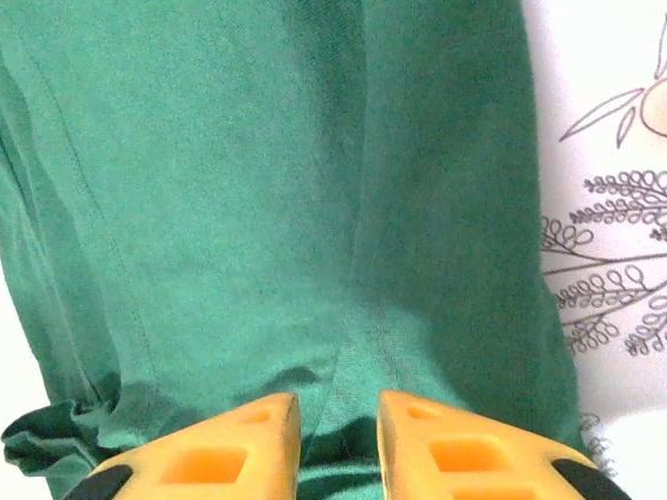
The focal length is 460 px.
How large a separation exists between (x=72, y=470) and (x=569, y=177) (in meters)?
0.250

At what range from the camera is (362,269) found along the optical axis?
4.33 inches

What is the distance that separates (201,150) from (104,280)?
0.091 m

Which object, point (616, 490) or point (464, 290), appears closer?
point (616, 490)

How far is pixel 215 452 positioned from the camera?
0.072 meters

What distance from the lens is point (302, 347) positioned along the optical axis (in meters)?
0.131

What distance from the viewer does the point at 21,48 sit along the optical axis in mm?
188

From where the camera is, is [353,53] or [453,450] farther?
[353,53]

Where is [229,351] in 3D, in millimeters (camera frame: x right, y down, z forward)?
(-34, 33, 150)

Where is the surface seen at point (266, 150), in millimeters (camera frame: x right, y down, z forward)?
(-18, -27, 122)

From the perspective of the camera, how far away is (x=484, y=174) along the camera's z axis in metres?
0.091

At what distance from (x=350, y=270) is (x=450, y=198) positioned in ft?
0.107

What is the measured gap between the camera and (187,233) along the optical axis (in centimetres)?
14.8

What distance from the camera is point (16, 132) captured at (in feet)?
0.683

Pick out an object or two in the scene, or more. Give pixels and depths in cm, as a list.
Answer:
- green cloth [248,192]: 12.9 cm

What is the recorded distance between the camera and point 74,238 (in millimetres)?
205

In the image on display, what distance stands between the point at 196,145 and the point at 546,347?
0.109 meters

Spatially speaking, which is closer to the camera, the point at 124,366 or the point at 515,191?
the point at 515,191
